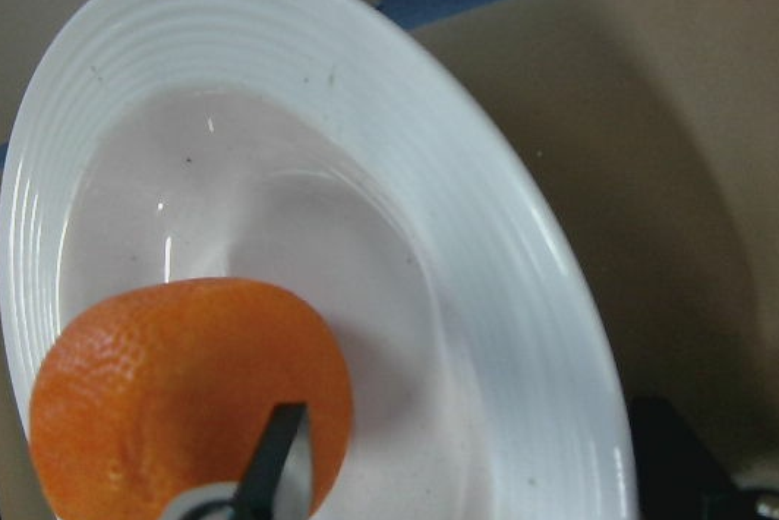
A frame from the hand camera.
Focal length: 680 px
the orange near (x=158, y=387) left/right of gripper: left
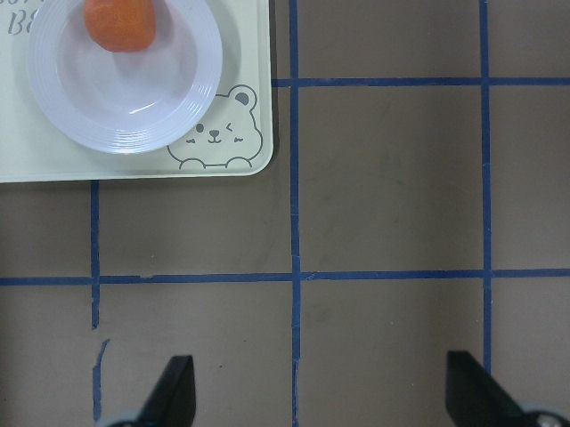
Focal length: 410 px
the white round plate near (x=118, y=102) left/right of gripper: left
